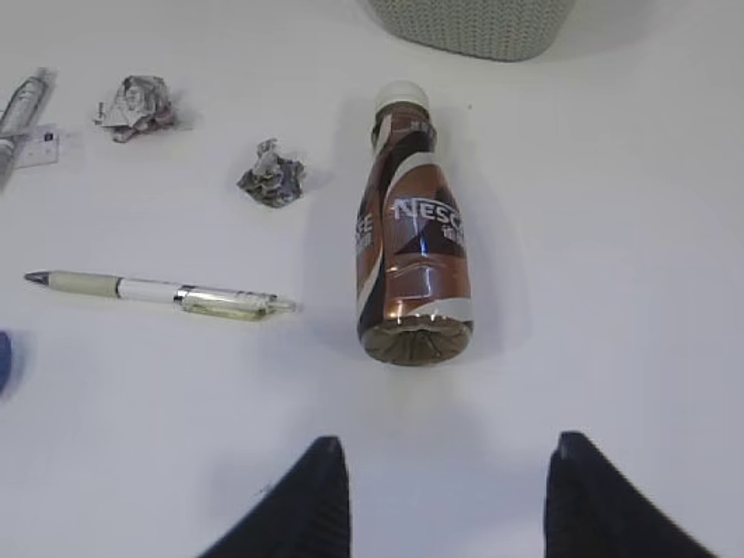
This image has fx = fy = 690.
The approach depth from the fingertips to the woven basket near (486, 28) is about 35.6cm.
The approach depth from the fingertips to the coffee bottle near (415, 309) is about 19.1cm.
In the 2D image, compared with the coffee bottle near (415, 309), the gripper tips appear lower.
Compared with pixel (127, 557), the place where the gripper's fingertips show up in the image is higher.
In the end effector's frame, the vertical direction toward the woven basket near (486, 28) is up.
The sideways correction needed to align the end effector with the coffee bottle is 1.0cm to the left.
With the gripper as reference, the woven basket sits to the right.
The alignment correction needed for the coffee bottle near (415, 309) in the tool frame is 1.0cm to the left and 5.8cm down.
